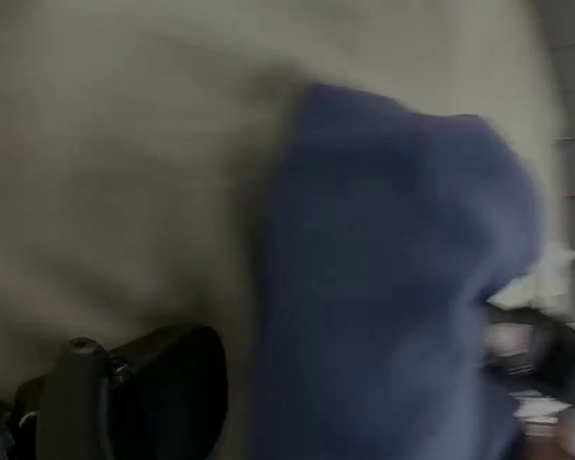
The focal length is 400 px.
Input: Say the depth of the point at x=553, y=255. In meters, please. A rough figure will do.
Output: 0.79m
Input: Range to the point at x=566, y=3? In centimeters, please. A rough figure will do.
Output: 86cm
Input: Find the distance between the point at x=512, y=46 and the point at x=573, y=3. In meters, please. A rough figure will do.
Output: 0.63m
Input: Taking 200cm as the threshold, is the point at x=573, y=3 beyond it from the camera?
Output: No
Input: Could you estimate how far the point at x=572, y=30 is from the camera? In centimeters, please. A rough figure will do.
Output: 84cm
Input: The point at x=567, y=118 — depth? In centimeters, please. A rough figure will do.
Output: 84cm
